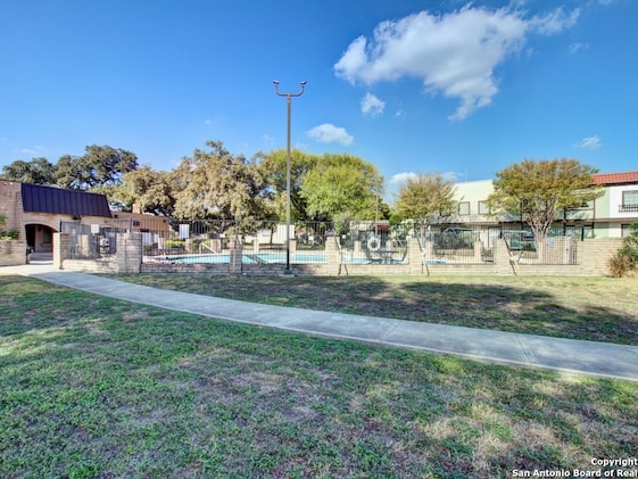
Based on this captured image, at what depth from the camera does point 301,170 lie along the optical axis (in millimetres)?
38417

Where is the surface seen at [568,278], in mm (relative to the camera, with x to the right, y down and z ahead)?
(9238, 1439, 13091)

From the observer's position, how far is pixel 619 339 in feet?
17.3

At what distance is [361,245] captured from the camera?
17410mm

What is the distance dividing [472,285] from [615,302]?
3477mm

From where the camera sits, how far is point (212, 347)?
443 cm

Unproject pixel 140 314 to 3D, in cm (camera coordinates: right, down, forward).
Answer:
(-333, 140, 614)

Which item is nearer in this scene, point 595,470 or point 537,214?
point 595,470

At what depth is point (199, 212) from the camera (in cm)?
2706

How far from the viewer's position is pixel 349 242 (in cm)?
1683

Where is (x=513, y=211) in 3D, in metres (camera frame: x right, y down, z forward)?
(17.75, -2.61, 31.98)

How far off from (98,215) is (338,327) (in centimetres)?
2605

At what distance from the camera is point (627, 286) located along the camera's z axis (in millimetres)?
10870

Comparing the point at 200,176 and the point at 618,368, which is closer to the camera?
the point at 618,368

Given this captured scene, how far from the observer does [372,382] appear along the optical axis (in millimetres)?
3512

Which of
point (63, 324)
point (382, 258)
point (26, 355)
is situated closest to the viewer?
point (26, 355)

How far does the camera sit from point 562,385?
3.63 metres

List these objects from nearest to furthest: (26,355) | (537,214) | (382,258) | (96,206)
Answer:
(26,355)
(382,258)
(96,206)
(537,214)

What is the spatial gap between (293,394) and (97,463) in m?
1.61

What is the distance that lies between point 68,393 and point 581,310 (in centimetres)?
894

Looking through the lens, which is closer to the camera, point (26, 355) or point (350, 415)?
point (350, 415)

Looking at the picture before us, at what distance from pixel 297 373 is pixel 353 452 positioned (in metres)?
1.40

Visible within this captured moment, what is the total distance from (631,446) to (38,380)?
17.0 feet
